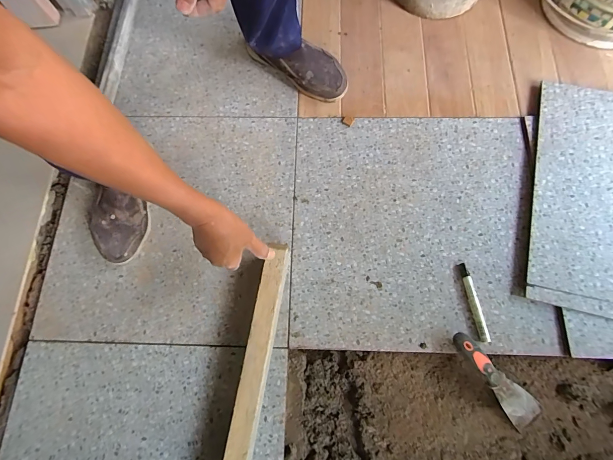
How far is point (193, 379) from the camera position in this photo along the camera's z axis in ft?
1.915

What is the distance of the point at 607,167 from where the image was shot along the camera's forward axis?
66.0 centimetres

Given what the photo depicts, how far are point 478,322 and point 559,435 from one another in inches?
9.40

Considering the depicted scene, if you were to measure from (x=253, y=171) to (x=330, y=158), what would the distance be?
0.169 m

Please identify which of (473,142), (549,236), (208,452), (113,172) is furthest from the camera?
(473,142)

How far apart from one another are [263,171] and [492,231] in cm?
48.6

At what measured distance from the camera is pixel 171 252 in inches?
25.60

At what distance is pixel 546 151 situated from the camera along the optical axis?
0.671 m

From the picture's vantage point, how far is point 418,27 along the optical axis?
79.0cm

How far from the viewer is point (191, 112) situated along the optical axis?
747 millimetres

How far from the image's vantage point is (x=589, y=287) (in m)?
0.599

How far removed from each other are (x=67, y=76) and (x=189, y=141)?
0.429 m

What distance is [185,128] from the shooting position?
732 mm

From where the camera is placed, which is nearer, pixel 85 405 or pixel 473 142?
pixel 85 405

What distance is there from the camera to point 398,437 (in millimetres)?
575

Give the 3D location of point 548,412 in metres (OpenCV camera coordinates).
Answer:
(0.437, 0.331, 0.583)

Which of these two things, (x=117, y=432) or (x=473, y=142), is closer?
(x=117, y=432)

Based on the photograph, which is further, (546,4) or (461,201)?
(546,4)

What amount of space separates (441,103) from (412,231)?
312mm

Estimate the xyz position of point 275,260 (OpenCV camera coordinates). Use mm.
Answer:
(-56, 56, 579)

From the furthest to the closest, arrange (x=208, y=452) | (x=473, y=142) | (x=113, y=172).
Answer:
(x=473, y=142)
(x=208, y=452)
(x=113, y=172)

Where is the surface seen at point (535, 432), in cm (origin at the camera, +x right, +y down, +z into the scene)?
(40.9, 36.2, 57.7)

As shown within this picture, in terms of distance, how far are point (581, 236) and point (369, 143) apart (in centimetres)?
44.9
